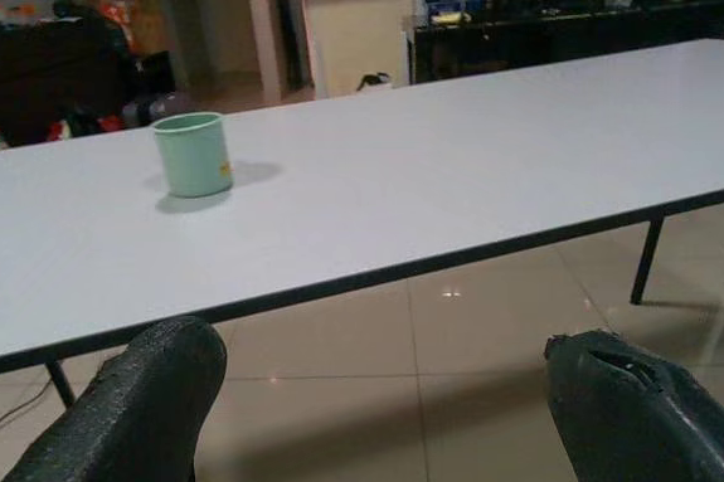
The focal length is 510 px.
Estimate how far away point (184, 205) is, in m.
0.51
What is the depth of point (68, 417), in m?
0.07
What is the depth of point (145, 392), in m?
0.07
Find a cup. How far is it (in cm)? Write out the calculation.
Location: (194, 152)
Edges: (162, 160), (227, 149)
Size in pixels = √((227 - 162)² + (160 - 149)²) = 66 px
Real size ≈ 6.4 cm
Depth = focal length · real size / size in pixels = 510 · 6.4 / 66 = 49.5 cm
